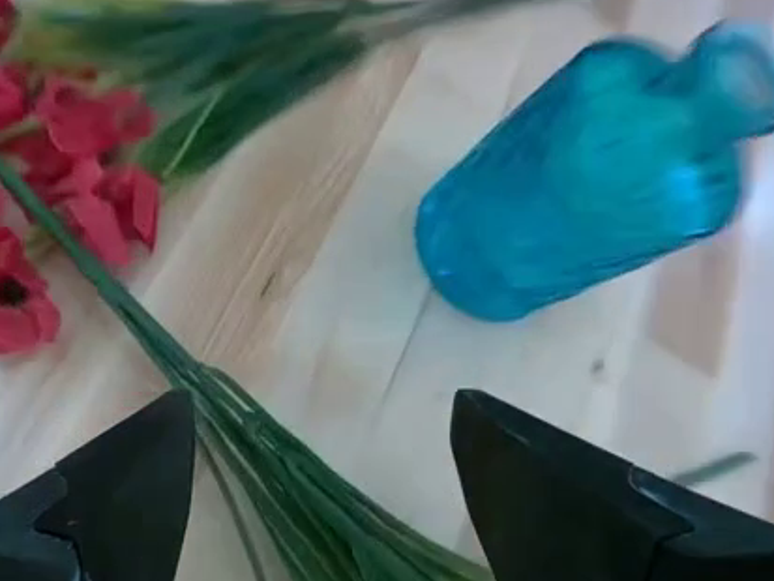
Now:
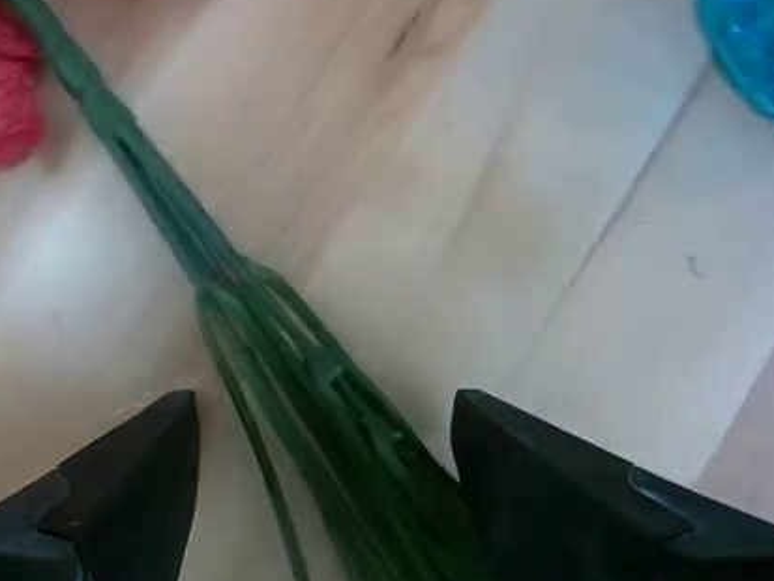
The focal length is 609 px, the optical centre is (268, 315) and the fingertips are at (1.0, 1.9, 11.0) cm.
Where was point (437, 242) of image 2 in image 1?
[300, 397]
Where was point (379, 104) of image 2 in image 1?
[258, 324]
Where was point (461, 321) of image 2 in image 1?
[320, 439]
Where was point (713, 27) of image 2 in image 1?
[429, 269]
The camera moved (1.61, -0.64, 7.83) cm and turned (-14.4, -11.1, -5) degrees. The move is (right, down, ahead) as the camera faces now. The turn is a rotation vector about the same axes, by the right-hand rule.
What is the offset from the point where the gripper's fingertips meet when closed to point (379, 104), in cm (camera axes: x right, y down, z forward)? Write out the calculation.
In image 1: (258, 324)
Lens distortion: small
Without the rotation = (258, 324) rotated by (14.4, 11.1, 5) degrees = (385, 171)
Shift in y = 171 - 104 = 67 px
Pixels from centre = 171 - 315 = -144 px
Depth = (focal length · move down - pixels from centre · move ahead) / shift = (609 · (-0.64) - (-144) · 7.83) / 67 = (-389.76 - (-1127.52)) / 67 = 737.76 / 67 = 11.0 cm
Right of the camera = (x - centre x) · depth / focal length = (379 - 268) · 11.0 / 609 = 2.0 cm
Down from the camera = (y - centre y) · depth / focal length = (104 - 315) · 11.0 / 609 = -3.8 cm
Offset = (right, down, depth) - fingertips = (2.0, -3.8, 11.0) - (1.0, 1.9, 11.0) = (1.0, -5.7, 0.0) cm
If I closed now, would that point be between the fingertips? no
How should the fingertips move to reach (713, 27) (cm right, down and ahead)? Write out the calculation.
In image 1: (429, 269)
Lens distortion: small
Without the rotation = (429, 269) rotated by (14.4, 11.1, 5) degrees = (588, 120)
Shift in x = 588 - 713 = -125 px
Pixels from centre = 588 - 268 = 320 px
Depth = (focal length · move right - pixels from centre · move ahead) / shift = (609 · 1.61 - 320 · 7.83) / (-125) = (980.49 - 2505.6) / (-125) = -1525.11 / (-125) = 12.2 cm
Right of the camera ≈ 9.0 cm
Down from the camera ≈ -5.9 cm
Offset = (right, down, depth) - fingertips = (9.0, -5.9, 12.2) - (1.0, 1.9, 11.0) = (8.0, -7.8, 1.2) cm
If I closed now, would that point be between the fingertips? no
